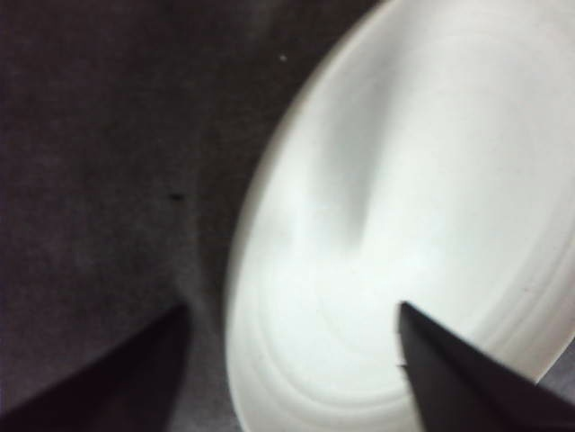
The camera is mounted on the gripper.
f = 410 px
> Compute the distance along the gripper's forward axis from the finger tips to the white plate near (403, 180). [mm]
30
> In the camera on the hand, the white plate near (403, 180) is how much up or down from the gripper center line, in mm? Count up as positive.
34
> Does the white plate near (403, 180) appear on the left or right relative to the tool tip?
right
